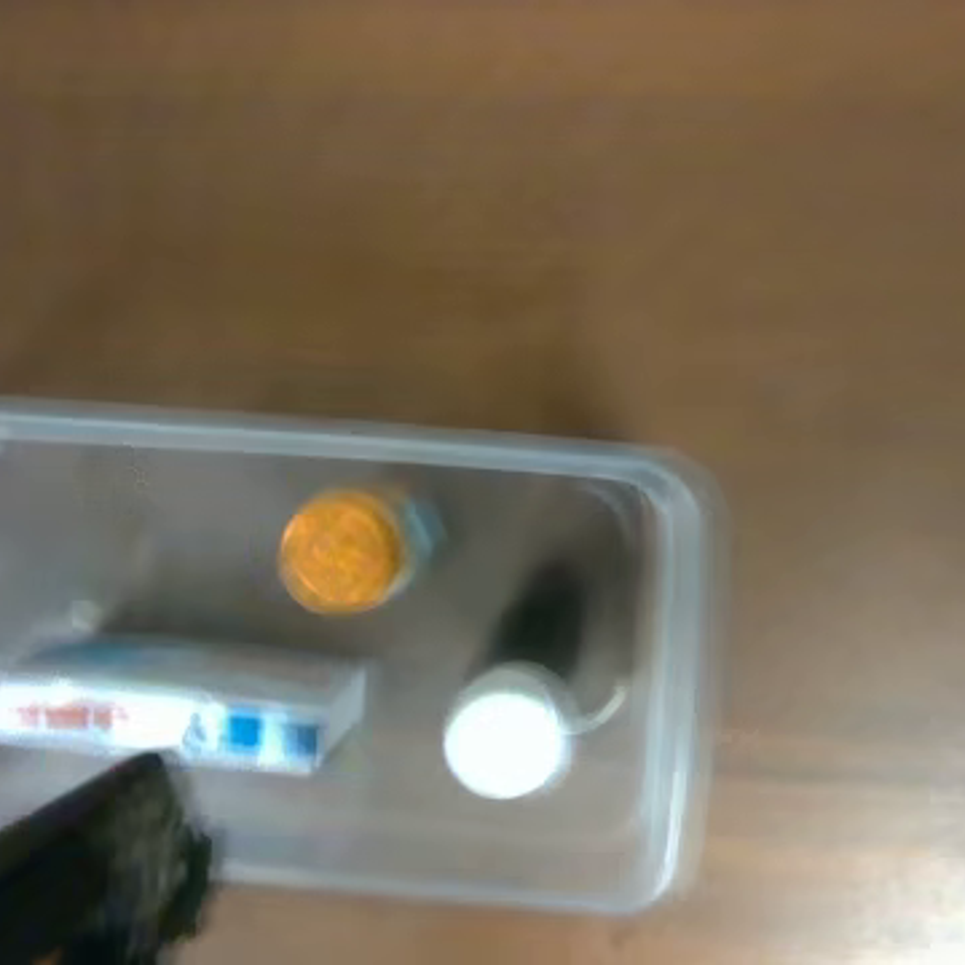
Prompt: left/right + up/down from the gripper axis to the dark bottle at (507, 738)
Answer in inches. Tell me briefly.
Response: You'd move 0.8 in to the left and 3.4 in down.

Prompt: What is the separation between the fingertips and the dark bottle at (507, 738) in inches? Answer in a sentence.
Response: The dark bottle at (507, 738) is located 5.6 in from the end effector's fingertips.

